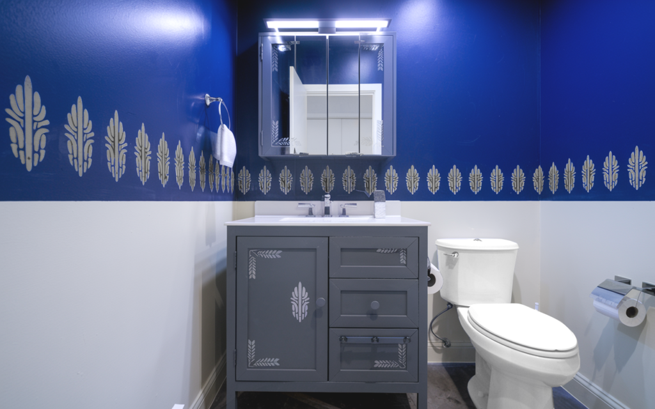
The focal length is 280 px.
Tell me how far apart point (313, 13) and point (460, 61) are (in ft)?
3.29

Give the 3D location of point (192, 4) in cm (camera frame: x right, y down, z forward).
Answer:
(-57, -85, 119)

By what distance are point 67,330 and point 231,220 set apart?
44.7 inches

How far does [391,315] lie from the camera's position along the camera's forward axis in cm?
123

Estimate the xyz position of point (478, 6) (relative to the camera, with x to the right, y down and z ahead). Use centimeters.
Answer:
(98, -128, 181)

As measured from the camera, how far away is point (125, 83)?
0.78 m

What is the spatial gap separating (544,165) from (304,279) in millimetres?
1676

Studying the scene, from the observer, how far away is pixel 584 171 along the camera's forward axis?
58.0 inches

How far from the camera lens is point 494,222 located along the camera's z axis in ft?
5.91

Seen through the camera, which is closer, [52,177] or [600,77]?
[52,177]

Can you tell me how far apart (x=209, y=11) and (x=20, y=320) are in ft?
4.74

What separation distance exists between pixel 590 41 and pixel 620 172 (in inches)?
27.5

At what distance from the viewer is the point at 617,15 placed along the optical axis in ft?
4.22

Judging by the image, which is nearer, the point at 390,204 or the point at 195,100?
the point at 195,100

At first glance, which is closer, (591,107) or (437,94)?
(591,107)

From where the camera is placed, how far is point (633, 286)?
114cm

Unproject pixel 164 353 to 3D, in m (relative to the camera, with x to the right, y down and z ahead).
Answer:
(-0.57, 0.52, 0.99)

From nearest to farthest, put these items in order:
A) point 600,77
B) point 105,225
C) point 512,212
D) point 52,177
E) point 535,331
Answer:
point 52,177
point 105,225
point 535,331
point 600,77
point 512,212

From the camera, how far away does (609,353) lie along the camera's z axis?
129 centimetres

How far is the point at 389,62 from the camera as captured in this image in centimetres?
167

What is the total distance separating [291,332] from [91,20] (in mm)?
1220

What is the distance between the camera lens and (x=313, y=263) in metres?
1.24

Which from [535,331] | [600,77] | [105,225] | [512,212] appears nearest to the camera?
[105,225]
